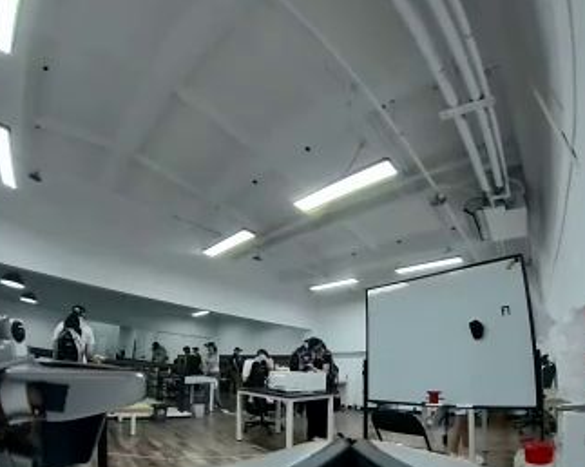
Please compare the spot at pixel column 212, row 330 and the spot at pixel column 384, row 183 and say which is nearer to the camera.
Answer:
The spot at pixel column 384, row 183 is in front.
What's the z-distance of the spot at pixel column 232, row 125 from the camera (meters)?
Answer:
Maybe 3.25 m.
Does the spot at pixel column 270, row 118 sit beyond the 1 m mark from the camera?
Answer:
Yes
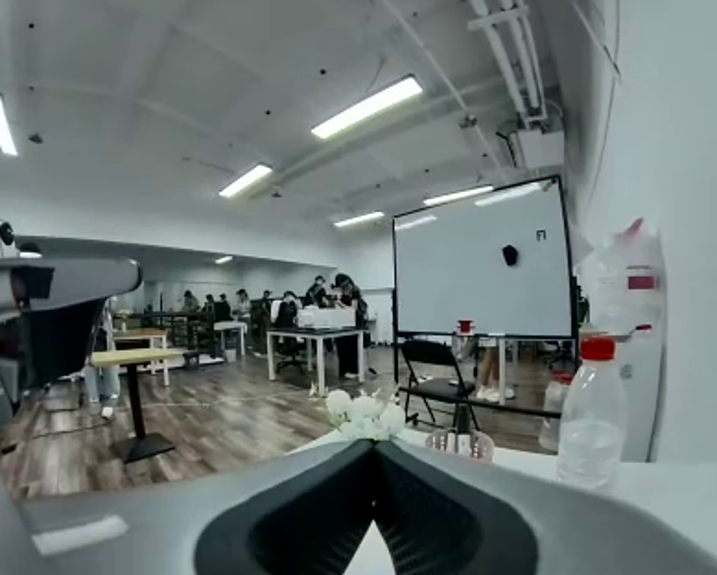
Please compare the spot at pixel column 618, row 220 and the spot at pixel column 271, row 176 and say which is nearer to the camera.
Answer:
The spot at pixel column 618, row 220 is in front.
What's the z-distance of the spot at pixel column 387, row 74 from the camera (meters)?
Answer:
Maybe 2.67 m.
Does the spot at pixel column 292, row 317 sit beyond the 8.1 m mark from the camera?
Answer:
No
